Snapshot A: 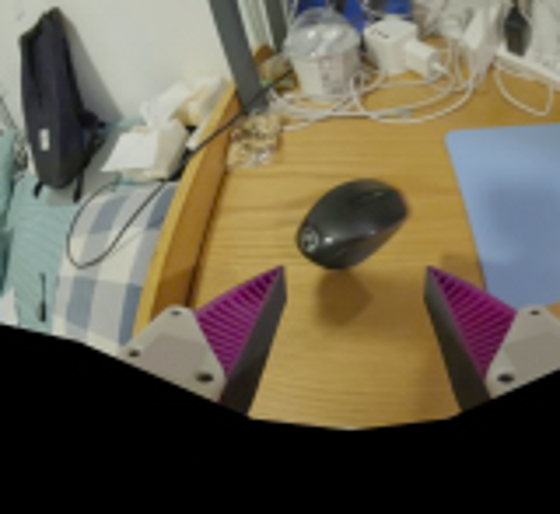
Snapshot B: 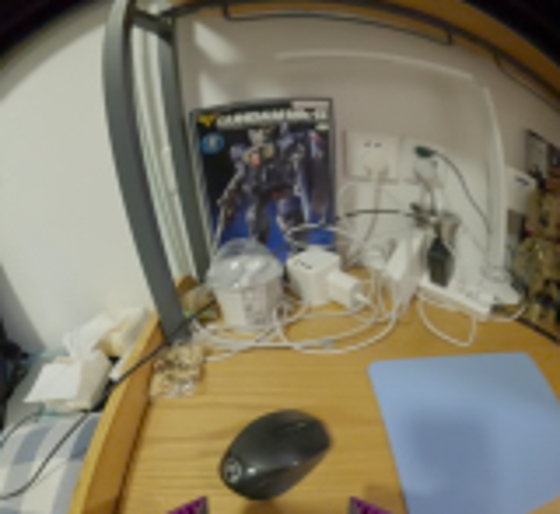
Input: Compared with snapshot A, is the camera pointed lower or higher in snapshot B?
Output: higher
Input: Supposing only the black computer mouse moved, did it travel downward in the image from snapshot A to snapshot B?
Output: yes
